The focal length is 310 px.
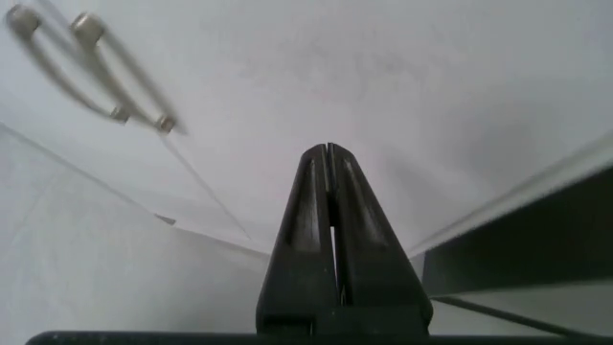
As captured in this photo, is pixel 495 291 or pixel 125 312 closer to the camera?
pixel 495 291

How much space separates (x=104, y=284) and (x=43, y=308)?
16.4cm

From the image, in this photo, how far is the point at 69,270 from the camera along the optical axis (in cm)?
88.6

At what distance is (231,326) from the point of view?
860 millimetres

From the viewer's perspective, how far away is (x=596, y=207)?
1.168ft

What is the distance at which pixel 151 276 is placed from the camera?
0.893m

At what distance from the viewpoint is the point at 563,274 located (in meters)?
0.381

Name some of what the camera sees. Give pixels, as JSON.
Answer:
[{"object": "handles", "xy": [88, 32]}]

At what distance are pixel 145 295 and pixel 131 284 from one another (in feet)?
0.172

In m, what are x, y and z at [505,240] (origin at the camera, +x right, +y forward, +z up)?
(0.331, 0.513, -0.114)

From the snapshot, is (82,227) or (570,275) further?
(82,227)

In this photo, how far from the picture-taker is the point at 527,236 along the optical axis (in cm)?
46.0

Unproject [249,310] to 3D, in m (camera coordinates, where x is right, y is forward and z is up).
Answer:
(-0.158, 0.877, -0.395)

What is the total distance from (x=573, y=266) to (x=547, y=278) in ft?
0.142

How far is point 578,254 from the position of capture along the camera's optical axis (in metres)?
0.366

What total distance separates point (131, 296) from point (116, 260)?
4.62 inches

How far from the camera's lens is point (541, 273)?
41.8cm

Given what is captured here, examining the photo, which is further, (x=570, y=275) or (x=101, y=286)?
(x=101, y=286)
